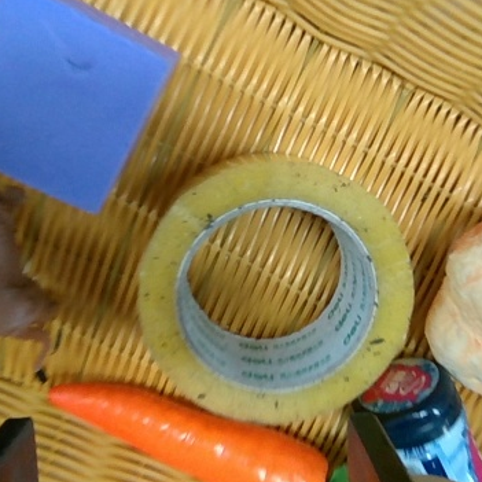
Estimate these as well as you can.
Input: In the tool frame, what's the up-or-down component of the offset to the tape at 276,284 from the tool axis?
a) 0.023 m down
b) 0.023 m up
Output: b
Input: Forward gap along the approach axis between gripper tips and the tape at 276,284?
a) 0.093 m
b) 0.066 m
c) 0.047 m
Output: a
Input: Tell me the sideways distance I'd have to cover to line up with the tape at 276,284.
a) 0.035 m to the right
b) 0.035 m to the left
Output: a
